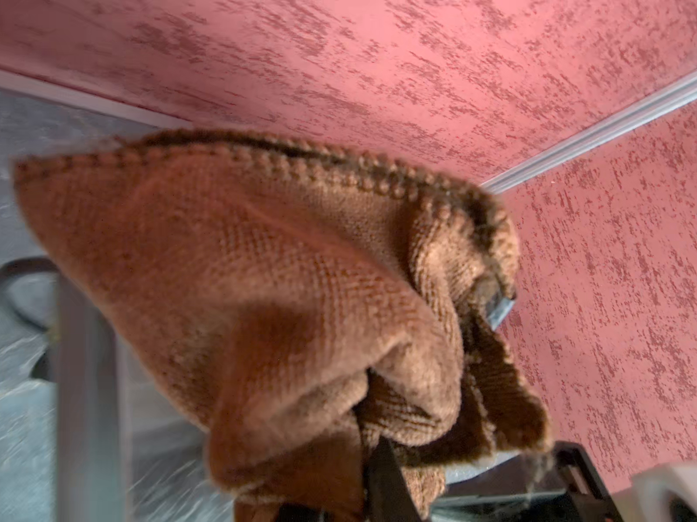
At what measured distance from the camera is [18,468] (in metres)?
0.259

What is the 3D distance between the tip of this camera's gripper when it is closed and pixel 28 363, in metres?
0.358

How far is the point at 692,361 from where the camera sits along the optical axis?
0.530m

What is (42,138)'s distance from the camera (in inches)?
12.82

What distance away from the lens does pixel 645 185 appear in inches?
22.92

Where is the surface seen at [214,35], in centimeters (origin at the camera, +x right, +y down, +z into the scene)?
(-15.1, -23.8, 32.7)

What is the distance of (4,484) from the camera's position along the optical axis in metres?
0.252

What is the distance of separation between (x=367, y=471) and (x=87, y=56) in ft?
1.585

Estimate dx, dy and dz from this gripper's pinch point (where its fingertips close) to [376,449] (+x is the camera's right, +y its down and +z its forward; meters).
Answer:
(0.008, -0.005, -0.021)

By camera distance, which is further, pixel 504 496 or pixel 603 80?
pixel 603 80

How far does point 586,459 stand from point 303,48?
439 mm

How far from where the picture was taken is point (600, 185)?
2.097 ft

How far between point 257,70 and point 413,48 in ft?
0.666

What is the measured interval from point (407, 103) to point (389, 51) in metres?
0.108

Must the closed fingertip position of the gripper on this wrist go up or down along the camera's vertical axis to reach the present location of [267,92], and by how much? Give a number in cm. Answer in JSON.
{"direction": "up", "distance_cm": 27.3}

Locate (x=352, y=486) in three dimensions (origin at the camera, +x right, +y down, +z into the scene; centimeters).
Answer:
(0.1, 4.5, 6.3)

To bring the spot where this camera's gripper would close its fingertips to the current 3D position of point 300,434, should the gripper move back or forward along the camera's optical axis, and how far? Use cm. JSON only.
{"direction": "back", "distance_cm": 3.5}

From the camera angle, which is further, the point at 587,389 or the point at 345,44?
the point at 587,389

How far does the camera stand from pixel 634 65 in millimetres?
468

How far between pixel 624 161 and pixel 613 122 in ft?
0.258

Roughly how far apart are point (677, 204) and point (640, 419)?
1.288 feet

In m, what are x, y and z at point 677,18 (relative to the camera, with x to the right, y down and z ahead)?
(0.446, -0.308, 0.399)

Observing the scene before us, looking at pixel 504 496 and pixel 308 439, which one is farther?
pixel 504 496

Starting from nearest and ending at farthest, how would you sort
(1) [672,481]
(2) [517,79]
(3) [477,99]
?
1. (1) [672,481]
2. (2) [517,79]
3. (3) [477,99]

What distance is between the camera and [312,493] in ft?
0.206

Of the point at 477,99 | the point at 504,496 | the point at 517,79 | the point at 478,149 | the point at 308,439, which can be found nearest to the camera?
the point at 308,439

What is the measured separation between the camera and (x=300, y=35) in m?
0.340
